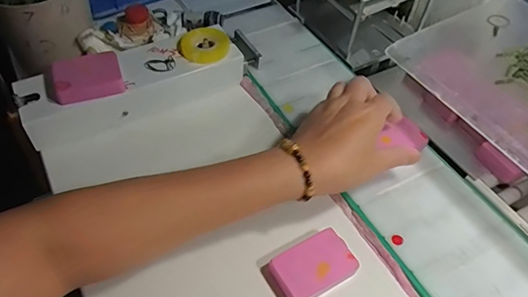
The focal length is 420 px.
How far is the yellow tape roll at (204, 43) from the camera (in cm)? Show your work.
Edges: (177, 46), (230, 46)
Real size ≈ 6.3 cm
Apparent size = 230 - 177 = 53 px
Depth = focal length * real size / apparent size = 420 * 6.3 / 53 = 49.9 cm
